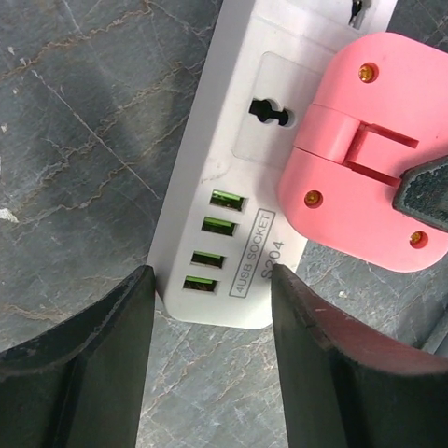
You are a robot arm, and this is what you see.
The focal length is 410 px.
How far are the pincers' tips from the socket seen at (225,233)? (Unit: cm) roughly 1.9 centimetres
